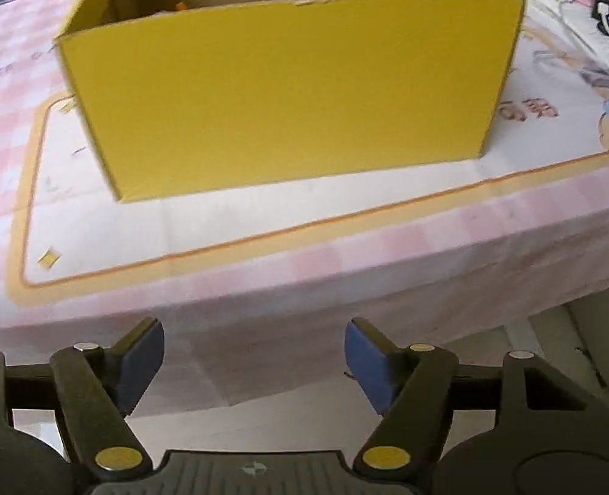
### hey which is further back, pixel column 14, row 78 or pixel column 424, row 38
pixel column 14, row 78

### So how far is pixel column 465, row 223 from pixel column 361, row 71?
around 11.1 centimeters

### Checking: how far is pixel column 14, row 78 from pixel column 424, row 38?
around 39.1 centimeters

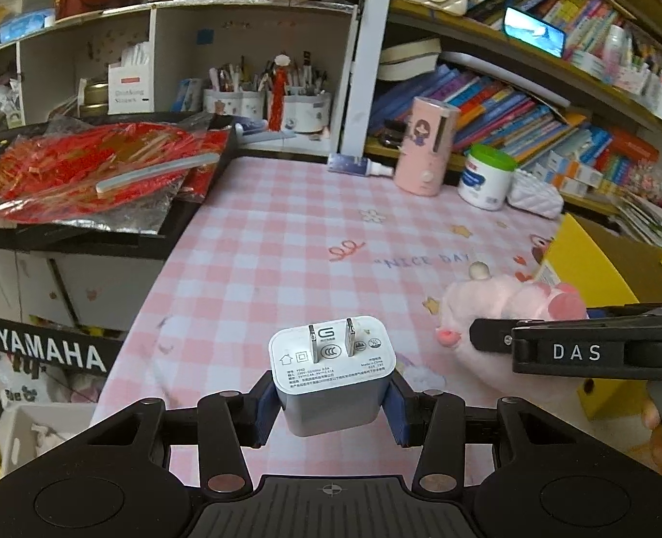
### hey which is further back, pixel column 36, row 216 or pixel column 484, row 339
pixel column 36, row 216

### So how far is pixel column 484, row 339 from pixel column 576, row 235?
around 28.2 centimeters

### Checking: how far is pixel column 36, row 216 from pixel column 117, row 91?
around 47.8 centimeters

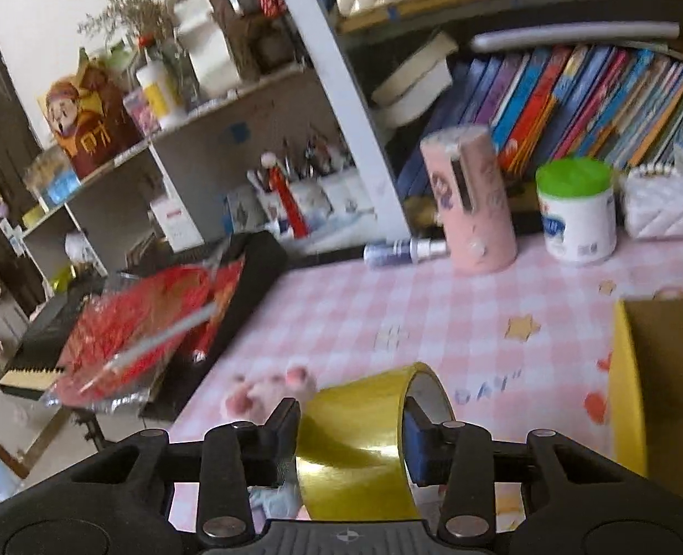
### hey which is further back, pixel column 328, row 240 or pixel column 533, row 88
pixel column 328, row 240

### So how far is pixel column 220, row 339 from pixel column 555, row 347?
around 42.3 centimeters

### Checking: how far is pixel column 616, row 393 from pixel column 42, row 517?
around 26.8 centimeters

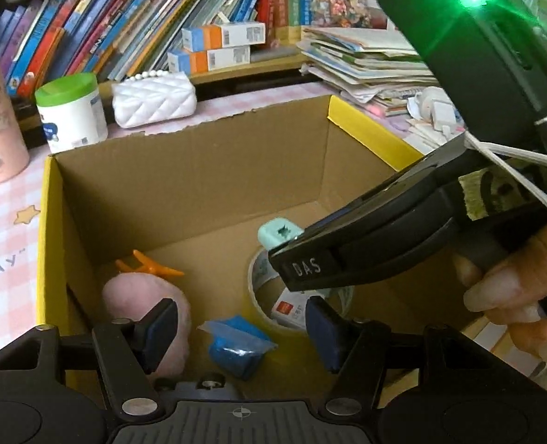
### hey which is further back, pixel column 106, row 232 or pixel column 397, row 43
pixel column 397, row 43

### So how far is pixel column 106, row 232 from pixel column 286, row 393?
around 18.9 centimeters

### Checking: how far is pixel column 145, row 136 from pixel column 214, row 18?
around 47.3 centimeters

